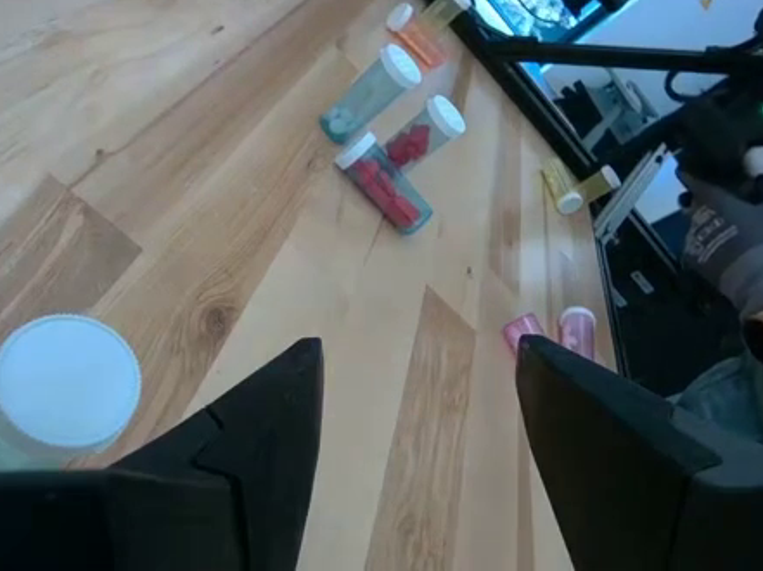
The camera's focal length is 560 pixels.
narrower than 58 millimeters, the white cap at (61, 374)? yes
